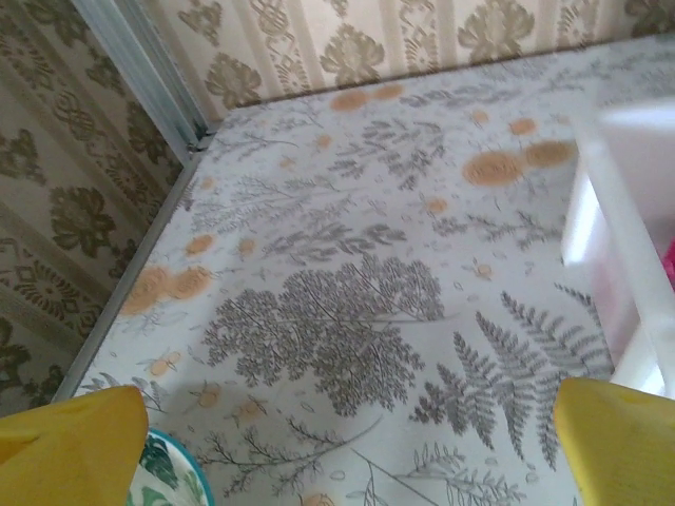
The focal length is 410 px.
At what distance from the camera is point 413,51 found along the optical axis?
1.357 ft

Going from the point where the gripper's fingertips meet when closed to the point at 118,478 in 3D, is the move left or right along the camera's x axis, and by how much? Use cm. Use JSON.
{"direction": "left", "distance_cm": 4.9}

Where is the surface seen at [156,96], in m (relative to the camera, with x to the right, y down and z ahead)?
(-0.202, -0.172, 0.447)

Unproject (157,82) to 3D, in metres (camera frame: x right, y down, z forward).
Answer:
(-0.198, -0.185, 0.440)

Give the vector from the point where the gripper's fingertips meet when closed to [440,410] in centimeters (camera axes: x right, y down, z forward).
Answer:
(4.8, 4.4, 11.1)

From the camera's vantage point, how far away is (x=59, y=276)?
0.350 meters

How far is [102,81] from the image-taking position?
40.5cm

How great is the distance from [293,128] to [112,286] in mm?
239

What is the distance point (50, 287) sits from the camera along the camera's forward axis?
13.42 inches

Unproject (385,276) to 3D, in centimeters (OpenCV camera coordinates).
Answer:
(2.9, 1.5, 26.7)

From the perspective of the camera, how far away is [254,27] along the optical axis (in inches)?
16.43

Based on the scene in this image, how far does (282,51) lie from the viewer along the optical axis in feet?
1.420

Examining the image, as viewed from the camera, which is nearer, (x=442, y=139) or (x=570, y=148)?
(x=570, y=148)

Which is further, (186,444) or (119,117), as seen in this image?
(119,117)

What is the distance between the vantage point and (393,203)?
30.8 cm

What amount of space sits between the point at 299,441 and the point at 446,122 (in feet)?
0.912

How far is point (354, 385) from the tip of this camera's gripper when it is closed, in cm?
13.6

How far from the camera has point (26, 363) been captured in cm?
31.9

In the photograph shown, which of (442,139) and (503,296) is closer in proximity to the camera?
(503,296)

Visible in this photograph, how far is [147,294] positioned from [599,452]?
12.14 inches

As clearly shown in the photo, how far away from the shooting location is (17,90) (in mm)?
325

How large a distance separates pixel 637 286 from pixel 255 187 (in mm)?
298

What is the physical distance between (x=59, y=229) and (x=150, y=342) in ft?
0.511

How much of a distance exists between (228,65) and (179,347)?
0.327 meters

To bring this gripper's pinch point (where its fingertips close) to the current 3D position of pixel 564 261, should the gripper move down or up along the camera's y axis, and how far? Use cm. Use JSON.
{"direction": "up", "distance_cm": 2.9}

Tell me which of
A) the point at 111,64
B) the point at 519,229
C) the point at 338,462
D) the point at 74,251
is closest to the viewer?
the point at 338,462

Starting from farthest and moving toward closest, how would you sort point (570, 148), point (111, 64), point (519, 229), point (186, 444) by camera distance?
1. point (111, 64)
2. point (570, 148)
3. point (519, 229)
4. point (186, 444)
